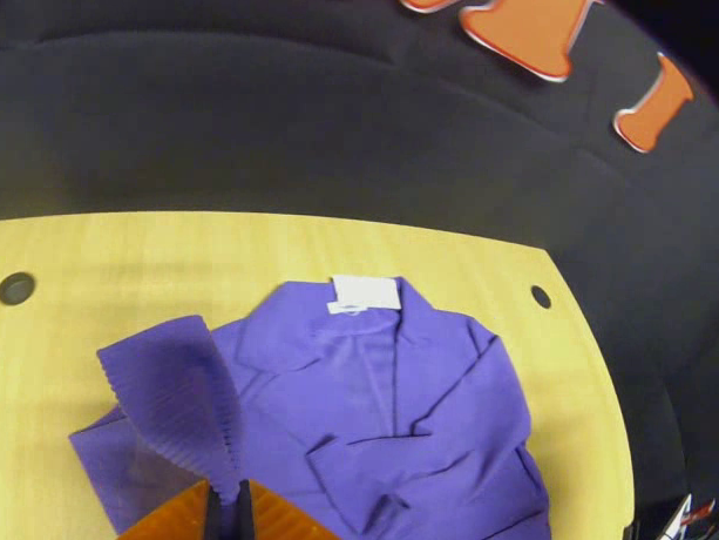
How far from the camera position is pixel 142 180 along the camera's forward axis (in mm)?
410

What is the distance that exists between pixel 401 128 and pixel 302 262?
25.5cm

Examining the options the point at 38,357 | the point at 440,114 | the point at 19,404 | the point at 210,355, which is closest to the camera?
the point at 210,355

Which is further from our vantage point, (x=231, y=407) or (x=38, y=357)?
(x=38, y=357)

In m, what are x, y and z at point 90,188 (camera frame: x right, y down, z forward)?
(-0.331, -0.140, 0.389)

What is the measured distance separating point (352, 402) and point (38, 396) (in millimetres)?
361

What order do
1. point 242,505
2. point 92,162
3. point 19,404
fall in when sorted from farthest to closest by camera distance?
point 92,162 > point 19,404 > point 242,505

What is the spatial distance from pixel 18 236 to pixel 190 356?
482 millimetres

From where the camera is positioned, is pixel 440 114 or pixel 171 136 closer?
pixel 171 136

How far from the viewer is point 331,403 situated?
0.402 meters

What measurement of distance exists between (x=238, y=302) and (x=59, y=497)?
33.6cm

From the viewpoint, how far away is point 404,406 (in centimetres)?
43.2

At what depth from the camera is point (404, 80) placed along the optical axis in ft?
1.206

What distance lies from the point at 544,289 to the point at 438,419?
0.478m

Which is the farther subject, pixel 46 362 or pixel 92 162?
pixel 92 162

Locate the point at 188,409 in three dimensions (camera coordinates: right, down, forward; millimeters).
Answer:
(-71, 67, 138)

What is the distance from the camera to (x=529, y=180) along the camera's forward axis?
1.857 ft

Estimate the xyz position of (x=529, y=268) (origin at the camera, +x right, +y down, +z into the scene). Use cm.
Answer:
(38.4, -2.2, 78.1)

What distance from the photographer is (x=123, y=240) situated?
1.478 ft

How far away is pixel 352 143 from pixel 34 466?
0.548 metres

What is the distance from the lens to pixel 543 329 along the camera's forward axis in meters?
0.660

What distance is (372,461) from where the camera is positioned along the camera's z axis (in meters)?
0.359

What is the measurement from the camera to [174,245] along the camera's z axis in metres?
0.475
